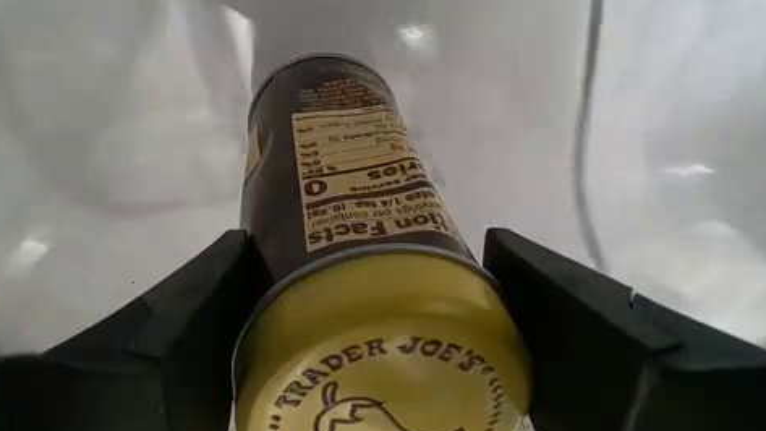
### How far would the fingers have to move in a straight line to touch the yellow lid @ <384, 328>? I need it in cm.
3.8 centimeters.

